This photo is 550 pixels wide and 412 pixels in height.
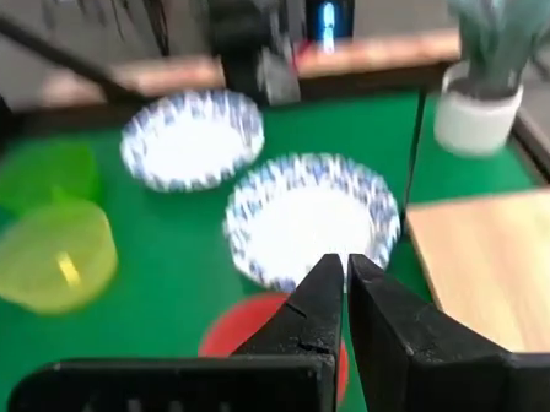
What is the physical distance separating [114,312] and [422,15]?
8.468ft

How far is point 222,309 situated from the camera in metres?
0.399

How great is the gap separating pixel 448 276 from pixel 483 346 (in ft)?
1.023

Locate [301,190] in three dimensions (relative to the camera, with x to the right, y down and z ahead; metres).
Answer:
(0.032, -0.018, 0.473)

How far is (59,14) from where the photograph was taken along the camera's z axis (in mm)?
3023

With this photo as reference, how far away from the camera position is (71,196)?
0.509 meters

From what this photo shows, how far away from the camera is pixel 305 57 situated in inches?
27.10

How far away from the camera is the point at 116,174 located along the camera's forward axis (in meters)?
0.555

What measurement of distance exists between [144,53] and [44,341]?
2315 mm

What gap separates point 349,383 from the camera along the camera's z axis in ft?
1.100

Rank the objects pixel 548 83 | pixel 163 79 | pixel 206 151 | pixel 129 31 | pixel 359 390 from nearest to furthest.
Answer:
1. pixel 359 390
2. pixel 206 151
3. pixel 163 79
4. pixel 548 83
5. pixel 129 31

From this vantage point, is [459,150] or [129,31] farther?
[129,31]

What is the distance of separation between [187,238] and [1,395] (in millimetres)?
213

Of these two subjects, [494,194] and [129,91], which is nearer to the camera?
[494,194]

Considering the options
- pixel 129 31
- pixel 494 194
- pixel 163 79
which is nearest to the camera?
pixel 494 194

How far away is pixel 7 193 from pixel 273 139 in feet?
1.087

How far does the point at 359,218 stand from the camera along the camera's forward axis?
43.7 centimetres

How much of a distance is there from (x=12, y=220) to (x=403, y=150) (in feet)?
1.643

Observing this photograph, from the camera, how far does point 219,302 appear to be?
40.5cm

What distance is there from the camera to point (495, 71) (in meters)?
0.434

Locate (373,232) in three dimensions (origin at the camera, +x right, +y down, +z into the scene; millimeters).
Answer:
(105, 28, 415)

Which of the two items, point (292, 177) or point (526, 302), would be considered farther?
point (292, 177)

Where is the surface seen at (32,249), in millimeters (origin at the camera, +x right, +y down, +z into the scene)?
(-260, 47, 455)
